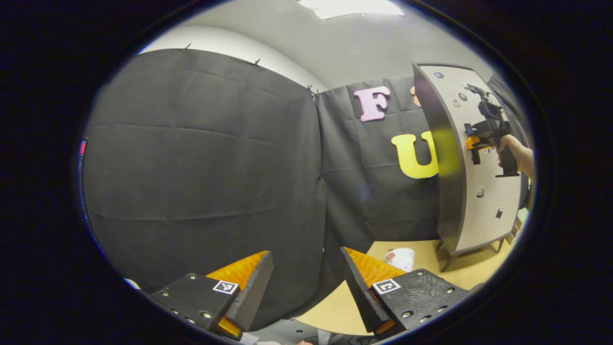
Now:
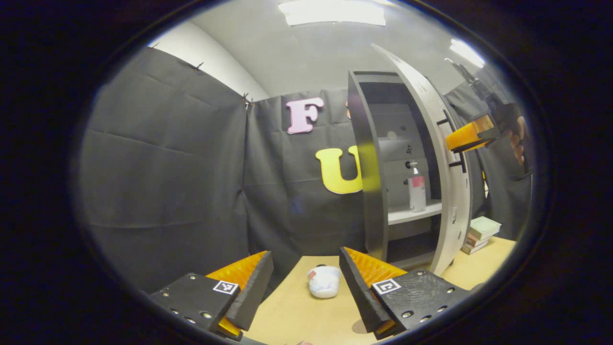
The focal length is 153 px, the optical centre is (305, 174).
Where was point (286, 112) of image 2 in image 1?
[356, 101]
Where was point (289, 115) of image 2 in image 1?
[360, 104]
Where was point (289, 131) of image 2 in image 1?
[362, 119]
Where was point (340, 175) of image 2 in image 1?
[416, 160]
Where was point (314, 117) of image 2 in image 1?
[384, 104]
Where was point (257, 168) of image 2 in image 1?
[335, 155]
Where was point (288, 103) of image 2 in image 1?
[356, 92]
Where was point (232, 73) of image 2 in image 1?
[285, 67]
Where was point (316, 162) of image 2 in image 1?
[392, 148]
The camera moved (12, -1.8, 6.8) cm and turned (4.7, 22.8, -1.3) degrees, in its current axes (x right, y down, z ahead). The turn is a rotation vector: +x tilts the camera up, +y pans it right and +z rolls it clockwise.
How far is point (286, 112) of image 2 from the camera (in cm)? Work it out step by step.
Same point in image 1: (356, 101)
Lens distortion: too large to triangulate
Estimated depth: about 114.2 cm
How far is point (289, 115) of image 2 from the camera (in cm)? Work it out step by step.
Same point in image 1: (360, 104)
Lens distortion: too large to triangulate
Estimated depth: about 113.2 cm
